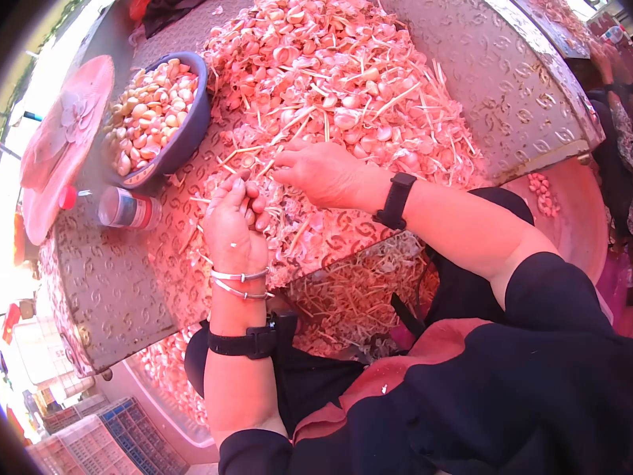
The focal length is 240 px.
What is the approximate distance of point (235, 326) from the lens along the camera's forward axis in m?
0.226

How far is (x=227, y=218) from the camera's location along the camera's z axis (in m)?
0.231

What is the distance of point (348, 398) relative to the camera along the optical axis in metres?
0.272

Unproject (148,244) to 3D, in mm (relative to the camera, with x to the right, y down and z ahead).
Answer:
(-346, 10, 413)

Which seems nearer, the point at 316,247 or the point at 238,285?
the point at 238,285

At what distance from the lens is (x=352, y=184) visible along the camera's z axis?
276mm

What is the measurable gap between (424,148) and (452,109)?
104 mm

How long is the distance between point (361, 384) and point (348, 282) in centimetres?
36.4

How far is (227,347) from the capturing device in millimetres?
222

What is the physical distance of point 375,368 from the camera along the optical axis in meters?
0.290

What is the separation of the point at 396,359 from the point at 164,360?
1.938ft

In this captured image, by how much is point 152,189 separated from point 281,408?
0.468 metres

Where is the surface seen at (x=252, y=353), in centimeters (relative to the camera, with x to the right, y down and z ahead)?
(-7.0, 12.1, 23.0)

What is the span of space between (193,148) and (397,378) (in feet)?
1.638

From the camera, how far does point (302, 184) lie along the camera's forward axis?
284 millimetres

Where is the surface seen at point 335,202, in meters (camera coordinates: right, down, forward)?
(0.022, -0.042, 0.289)

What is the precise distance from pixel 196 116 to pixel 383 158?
1.007ft

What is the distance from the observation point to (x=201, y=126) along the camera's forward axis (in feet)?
1.234

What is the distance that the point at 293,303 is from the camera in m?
0.708
